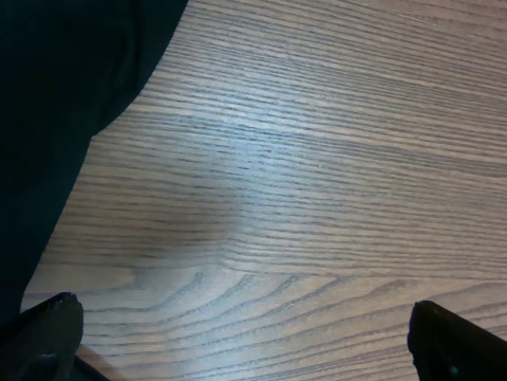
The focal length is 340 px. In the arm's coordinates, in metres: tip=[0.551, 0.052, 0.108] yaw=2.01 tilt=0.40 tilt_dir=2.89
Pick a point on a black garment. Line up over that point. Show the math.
Black garment: at (32, 68)
Where the gripper would land: (197, 219)
Gap right in the image ≈ -0.078 m
Gap up in the image ≈ 0.079 m
Image right, in the arm's axes = (cos(yaw), sin(yaw)) = (cos(2.01), sin(2.01)) = (-0.425, 0.905)
Image up, in the arm's axes = (-sin(yaw), cos(yaw)) = (-0.905, -0.425)
Move = gap right × image right + gap up × image up = -0.078 × (-0.425, 0.905) + 0.079 × (-0.905, -0.425) = (-0.038, -0.104) m
Target = tip + move = (0.551, 0.052) + (-0.038, -0.104) = (0.513, -0.052) m
Distance to move = √((-0.038)² + (-0.104)²) = 0.111 m
Lined up before moving (within 0.02 m)? 0.111 ≥ 0.02, so no
